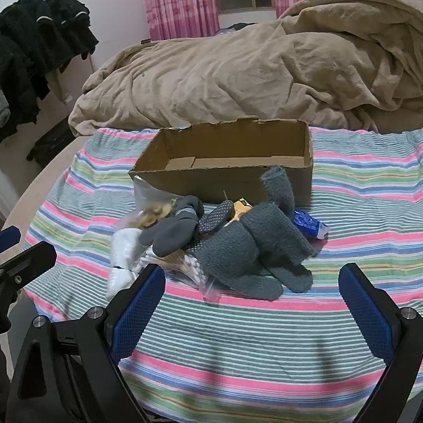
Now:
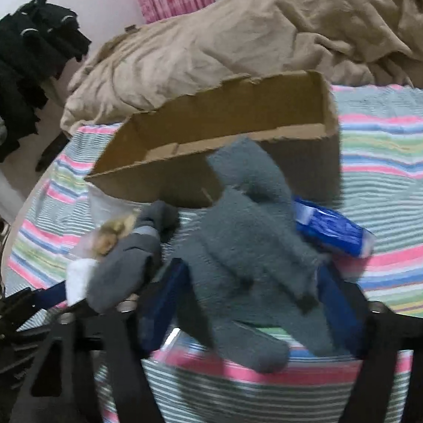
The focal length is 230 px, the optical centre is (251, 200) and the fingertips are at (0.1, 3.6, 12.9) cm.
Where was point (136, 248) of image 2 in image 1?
[188, 218]
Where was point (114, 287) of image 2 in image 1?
[173, 239]
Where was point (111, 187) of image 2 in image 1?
[155, 182]
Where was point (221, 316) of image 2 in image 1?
[244, 270]
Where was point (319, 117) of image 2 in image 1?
[301, 153]
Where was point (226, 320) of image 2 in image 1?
[247, 272]
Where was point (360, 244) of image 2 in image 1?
[317, 230]
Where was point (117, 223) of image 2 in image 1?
[157, 207]
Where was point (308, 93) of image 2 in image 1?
[296, 135]
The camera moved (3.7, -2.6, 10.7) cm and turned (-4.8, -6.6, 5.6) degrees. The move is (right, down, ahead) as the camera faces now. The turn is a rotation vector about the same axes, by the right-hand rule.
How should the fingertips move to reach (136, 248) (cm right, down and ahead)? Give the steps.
Match in image 1: (188, 218)
Lens distortion: too large to triangulate
Estimated depth ~ 12.8 cm
Right of the camera ~ -7.2 cm
Down from the camera ~ 2.9 cm
From the fingertips = (right, down, depth) - fingertips = (-7.2, 2.9, 12.8) - (0.1, 3.6, 12.9) = (-7.3, -0.7, -0.1) cm
Would closing now pinch that exact spot? no
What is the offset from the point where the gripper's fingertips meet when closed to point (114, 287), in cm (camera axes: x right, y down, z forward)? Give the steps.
Match in image 1: (173, 239)
Lens distortion: too large to triangulate
Estimated depth ~ 11.2 cm
Right of the camera ~ -8.2 cm
Down from the camera ~ 5.2 cm
From the fingertips = (right, down, depth) - fingertips = (-8.2, 5.2, 11.2) - (0.1, 3.6, 12.9) = (-8.3, 1.6, -1.7) cm
Would closing now pinch that exact spot? no
